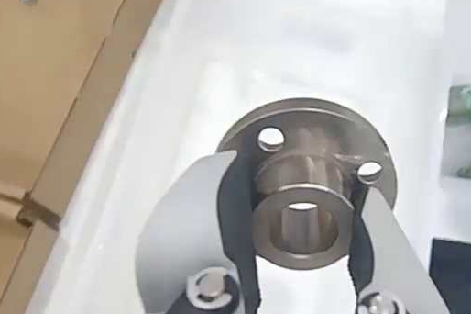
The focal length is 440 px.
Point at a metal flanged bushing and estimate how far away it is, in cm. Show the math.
Pixel: (308, 153)
Endpoints: (252, 201), (388, 151)
Span in the image = √((388 − 252)² + (201 − 151)²) = 145 px
Real span ≈ 4.1 cm
Depth = focal length × real span / span in the image = 440 × 4.1 / 145 = 12.4 cm
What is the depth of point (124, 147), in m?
0.358
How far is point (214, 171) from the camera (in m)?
0.118
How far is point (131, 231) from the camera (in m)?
0.340
